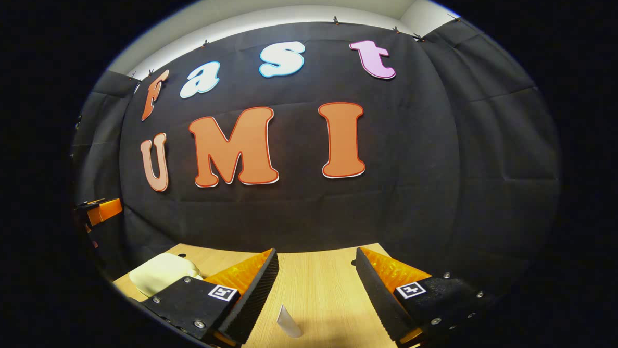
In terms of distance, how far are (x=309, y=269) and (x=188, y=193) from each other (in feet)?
2.024

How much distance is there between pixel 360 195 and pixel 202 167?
2.104ft

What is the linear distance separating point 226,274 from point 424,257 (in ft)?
2.752

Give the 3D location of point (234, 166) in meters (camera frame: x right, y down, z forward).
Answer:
(-0.275, -0.030, 0.570)

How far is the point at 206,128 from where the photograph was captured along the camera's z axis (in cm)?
53.9

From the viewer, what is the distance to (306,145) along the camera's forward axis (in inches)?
22.79

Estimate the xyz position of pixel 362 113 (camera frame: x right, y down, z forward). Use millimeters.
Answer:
(201, -259, 572)

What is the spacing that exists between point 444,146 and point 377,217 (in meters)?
0.455

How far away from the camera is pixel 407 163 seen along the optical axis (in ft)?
2.044

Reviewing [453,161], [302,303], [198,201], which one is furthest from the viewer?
[198,201]

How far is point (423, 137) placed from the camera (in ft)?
1.865

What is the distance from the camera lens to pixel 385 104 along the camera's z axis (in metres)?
0.572

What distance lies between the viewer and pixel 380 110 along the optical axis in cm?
57.6

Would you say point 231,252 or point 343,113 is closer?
point 343,113

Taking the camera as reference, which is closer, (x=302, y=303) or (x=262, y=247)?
(x=302, y=303)

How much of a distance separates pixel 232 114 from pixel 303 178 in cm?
38.2

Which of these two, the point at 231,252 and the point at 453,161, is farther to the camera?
the point at 231,252

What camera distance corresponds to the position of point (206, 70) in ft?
1.647

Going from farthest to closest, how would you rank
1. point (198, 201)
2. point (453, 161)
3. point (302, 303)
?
1. point (198, 201)
2. point (453, 161)
3. point (302, 303)

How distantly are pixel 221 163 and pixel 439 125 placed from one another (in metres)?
0.892

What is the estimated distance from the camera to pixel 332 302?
0.345 meters

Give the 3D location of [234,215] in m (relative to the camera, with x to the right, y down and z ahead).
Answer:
(-0.309, 0.191, 0.620)

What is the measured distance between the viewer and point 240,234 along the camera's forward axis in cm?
64.5
